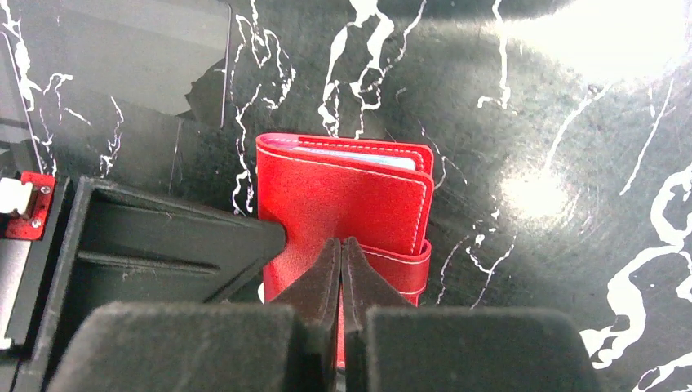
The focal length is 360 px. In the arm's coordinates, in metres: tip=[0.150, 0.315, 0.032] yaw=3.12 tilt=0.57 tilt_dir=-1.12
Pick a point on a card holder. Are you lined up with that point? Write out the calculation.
Card holder: pixel (344, 188)
Spot straight below the gripper: (354, 225)
Gap right in the image ≈ 0.001 m
Gap up in the image ≈ 0.023 m
Image right, in the arm's axes = (cos(yaw), sin(yaw)) = (cos(3.12), sin(3.12)) = (-1.000, 0.022)
Image up, in the arm's axes = (-sin(yaw), cos(yaw)) = (-0.022, -1.000)
Move = gap right × image right + gap up × image up = 0.001 × (-1.000, 0.022) + 0.023 × (-0.022, -1.000) = (-0.002, -0.023) m
New position = tip + move = (0.150, 0.315) + (-0.002, -0.023) = (0.148, 0.292) m
Distance to move = √((-0.002)² + (-0.023)²) = 0.023 m
Lined up (within 0.02 m)? 0.023 ≥ 0.02, so no
